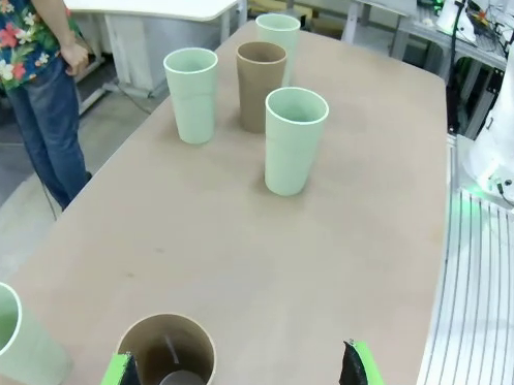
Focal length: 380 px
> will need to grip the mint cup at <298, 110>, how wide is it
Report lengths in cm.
about 7.4 cm
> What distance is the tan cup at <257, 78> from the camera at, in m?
about 0.577 m
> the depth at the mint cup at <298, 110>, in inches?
about 21.0 in
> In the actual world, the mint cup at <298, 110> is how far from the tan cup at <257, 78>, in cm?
about 10.1 cm
